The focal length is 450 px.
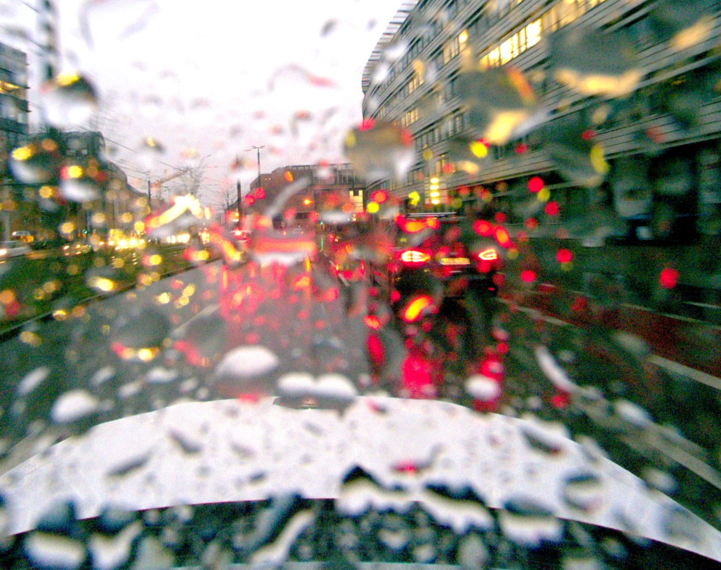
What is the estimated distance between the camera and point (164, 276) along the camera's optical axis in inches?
551

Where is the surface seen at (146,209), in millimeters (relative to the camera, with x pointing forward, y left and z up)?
(54233, 27752, 9485)

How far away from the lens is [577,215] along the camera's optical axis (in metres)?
28.9

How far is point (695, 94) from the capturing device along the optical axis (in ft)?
64.2

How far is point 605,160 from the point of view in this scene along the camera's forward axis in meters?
25.5

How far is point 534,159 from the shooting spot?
2960cm

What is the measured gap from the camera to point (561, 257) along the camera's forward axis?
18.9m

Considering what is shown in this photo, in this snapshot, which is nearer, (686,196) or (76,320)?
(76,320)

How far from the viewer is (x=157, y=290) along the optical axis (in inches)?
445

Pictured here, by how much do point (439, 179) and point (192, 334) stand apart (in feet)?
108

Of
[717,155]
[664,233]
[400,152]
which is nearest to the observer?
[717,155]

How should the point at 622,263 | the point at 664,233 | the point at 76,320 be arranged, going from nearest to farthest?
the point at 76,320 → the point at 622,263 → the point at 664,233

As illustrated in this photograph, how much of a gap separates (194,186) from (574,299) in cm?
1948

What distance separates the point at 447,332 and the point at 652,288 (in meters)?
18.1

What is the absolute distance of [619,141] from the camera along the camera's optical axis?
2329cm

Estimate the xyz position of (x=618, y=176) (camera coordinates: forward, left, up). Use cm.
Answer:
(2552, -1357, 584)

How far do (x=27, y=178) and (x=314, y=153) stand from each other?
4658 centimetres

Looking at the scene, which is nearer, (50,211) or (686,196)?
(50,211)

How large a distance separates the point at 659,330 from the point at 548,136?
24.4m

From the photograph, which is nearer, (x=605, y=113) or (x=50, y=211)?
(x=50, y=211)

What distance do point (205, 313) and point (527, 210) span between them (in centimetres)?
2803

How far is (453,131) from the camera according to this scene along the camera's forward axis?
1412 inches

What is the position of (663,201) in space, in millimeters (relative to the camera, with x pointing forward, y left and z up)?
(25367, -15555, 4468)
